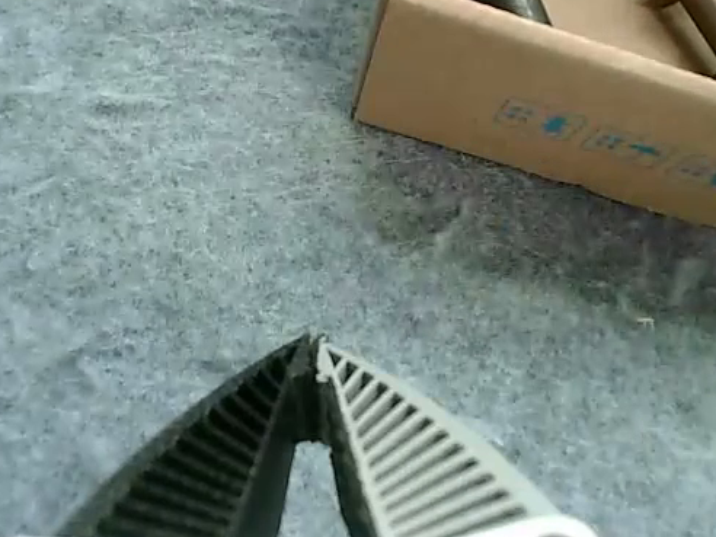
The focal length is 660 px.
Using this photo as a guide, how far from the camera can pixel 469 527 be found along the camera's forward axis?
82mm

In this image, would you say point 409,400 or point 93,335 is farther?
point 93,335

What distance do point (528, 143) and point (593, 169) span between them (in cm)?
1.9

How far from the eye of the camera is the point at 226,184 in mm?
169

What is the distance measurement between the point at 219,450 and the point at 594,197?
127 millimetres

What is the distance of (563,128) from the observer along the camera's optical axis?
15.6cm

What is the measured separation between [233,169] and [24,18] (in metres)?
0.071

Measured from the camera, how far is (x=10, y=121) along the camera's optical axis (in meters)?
0.167

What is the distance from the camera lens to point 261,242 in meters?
0.165

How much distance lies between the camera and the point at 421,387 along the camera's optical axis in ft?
0.524

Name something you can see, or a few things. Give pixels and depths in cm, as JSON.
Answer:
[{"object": "grey carpet", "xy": [63, 128], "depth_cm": 16.8}]

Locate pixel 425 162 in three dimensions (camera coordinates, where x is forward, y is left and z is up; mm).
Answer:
(177, -18, 29)

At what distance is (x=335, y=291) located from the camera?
0.538 feet

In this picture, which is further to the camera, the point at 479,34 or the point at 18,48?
the point at 18,48

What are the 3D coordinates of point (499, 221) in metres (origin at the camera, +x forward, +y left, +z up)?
(0.175, -0.038, 0.012)

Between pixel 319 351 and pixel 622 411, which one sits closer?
pixel 319 351

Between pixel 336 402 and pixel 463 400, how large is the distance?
5.9 cm

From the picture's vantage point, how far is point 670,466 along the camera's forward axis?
0.161m
